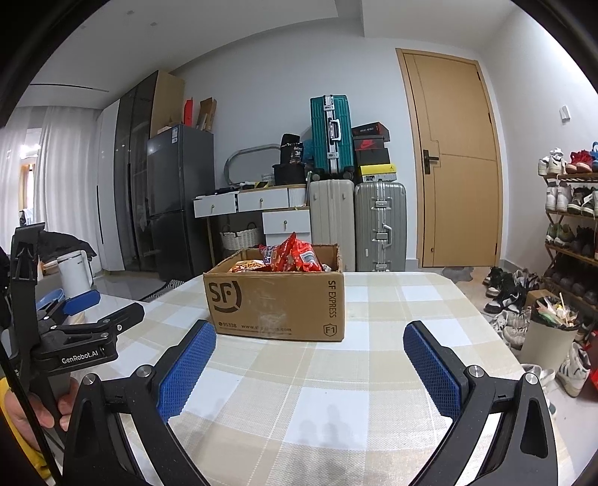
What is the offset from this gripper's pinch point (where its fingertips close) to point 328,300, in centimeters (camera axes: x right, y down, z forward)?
(2.6, 2.1, 18.5)

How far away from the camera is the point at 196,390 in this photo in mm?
227

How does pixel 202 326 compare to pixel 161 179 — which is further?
pixel 161 179

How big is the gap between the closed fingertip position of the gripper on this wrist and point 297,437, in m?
0.141

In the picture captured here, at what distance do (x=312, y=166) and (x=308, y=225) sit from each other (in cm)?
51.6

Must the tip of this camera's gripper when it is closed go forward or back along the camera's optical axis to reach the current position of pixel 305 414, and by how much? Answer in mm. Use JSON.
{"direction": "forward", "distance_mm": 71}

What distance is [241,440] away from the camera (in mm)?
163

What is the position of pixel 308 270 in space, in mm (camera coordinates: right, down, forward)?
(-2, 16, 319)

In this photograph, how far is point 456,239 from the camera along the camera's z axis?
1.975 metres

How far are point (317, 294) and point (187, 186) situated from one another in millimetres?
2220

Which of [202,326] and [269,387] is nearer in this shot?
[202,326]

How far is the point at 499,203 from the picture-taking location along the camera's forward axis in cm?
176.4

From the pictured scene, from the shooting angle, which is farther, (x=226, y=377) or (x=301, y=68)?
(x=301, y=68)

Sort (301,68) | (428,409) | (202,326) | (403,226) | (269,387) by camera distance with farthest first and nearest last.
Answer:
(301,68)
(403,226)
(269,387)
(428,409)
(202,326)

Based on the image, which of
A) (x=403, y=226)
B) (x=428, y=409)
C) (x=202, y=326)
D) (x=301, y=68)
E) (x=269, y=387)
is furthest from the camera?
(x=301, y=68)

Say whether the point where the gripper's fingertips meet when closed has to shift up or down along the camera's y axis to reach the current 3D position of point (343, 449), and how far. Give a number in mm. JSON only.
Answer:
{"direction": "down", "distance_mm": 135}

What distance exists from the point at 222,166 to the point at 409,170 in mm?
2001

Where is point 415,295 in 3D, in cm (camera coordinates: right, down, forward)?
(23.4, 8.0, 46.4)

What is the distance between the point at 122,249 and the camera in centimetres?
246.3

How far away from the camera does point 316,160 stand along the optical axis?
1.749 meters

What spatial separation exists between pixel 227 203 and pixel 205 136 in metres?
1.004

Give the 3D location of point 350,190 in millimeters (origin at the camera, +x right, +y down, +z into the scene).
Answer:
(313, -522, 1665)

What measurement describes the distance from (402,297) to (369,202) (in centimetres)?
129.3

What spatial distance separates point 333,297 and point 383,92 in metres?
2.384

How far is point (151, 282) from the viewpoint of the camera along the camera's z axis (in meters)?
2.293

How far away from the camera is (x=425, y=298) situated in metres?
0.448

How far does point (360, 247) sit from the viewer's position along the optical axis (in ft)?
5.672
